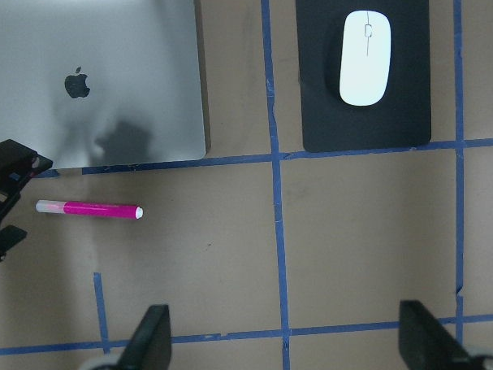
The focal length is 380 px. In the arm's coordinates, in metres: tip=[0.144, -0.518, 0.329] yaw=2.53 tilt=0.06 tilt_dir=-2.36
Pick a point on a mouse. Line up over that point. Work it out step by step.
Mouse: at (367, 34)
Going straight down, the gripper lands at: (263, 208)
Error right in the picture ≈ 0.127 m
Error up in the picture ≈ 0.206 m
Picture right, in the arm's axes = (cos(yaw), sin(yaw)) = (cos(2.53), sin(2.53)) = (-0.819, 0.574)
Picture up, in the arm's axes = (-sin(yaw), cos(yaw)) = (-0.574, -0.819)
Move = error right × picture right + error up × picture up = 0.127 × (-0.819, 0.574) + 0.206 × (-0.574, -0.819) = (-0.222, -0.096) m
Goal = tip + move = (0.144, -0.518) + (-0.222, -0.096) = (-0.078, -0.614) m
Distance to move = √((-0.222)² + (-0.096)²) = 0.242 m
Lined up to begin with (within 0.02 m)? 0.242 ≥ 0.02, so no
